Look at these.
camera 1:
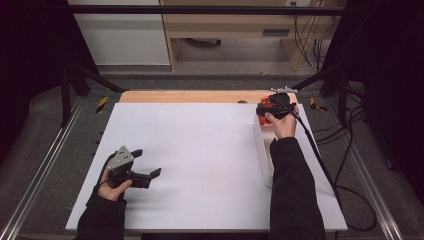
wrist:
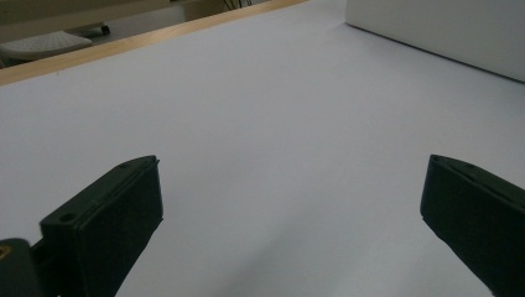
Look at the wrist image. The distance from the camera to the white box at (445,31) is 0.33 m.
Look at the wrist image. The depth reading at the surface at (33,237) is 0.16 m.
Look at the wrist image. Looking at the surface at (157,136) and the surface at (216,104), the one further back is the surface at (216,104).
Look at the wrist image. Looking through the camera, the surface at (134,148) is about 0.22 m away.
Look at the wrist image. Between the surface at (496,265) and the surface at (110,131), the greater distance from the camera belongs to the surface at (110,131).
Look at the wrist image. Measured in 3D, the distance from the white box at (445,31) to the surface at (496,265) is 0.36 m.
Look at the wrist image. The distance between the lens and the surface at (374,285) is 0.15 m.
